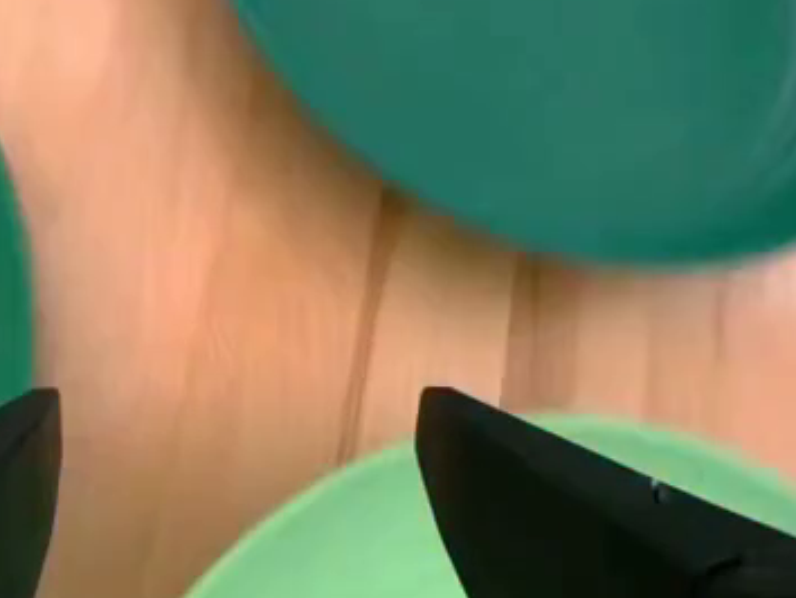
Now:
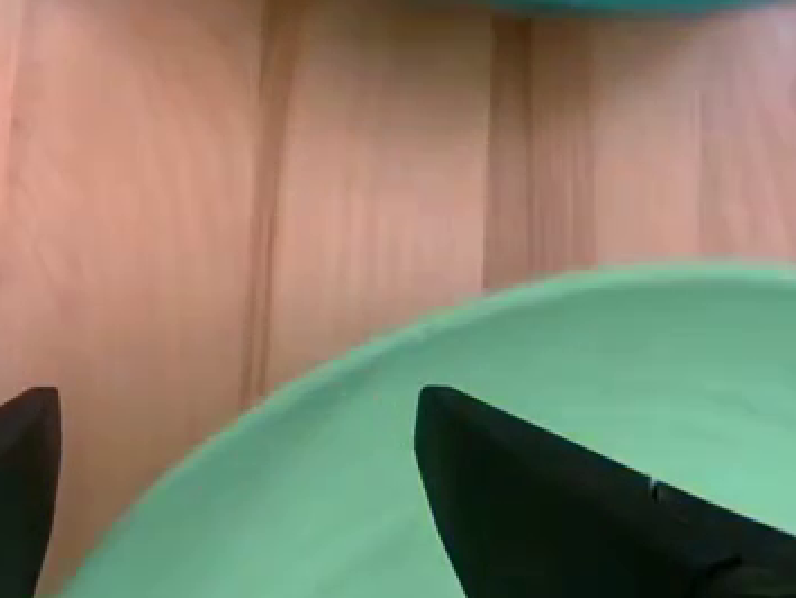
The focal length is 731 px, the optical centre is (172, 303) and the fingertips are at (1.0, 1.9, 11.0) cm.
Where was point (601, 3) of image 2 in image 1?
[573, 251]
